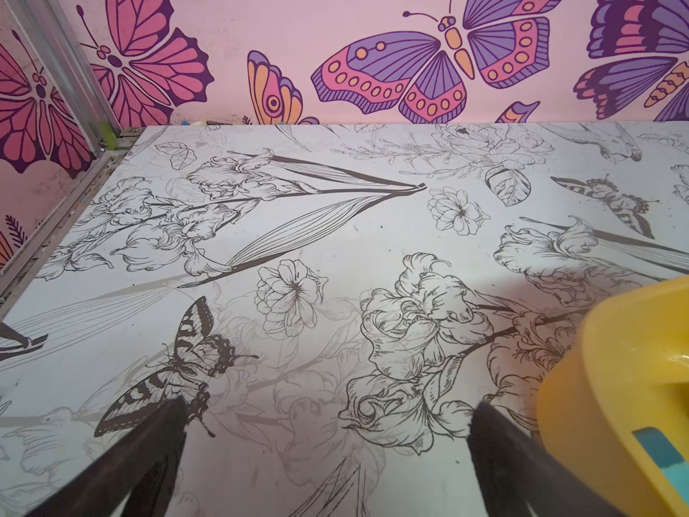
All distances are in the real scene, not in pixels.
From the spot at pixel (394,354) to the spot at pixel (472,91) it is 35.7 centimeters.
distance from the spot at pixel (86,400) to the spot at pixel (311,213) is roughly 20.5 centimeters
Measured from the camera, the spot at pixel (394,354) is 19.5 centimeters away.
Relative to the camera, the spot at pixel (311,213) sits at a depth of 27.8 centimeters.
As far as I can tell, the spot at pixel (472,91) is 38.7 centimeters from the camera.
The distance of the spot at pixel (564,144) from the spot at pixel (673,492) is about 37.1 centimeters.
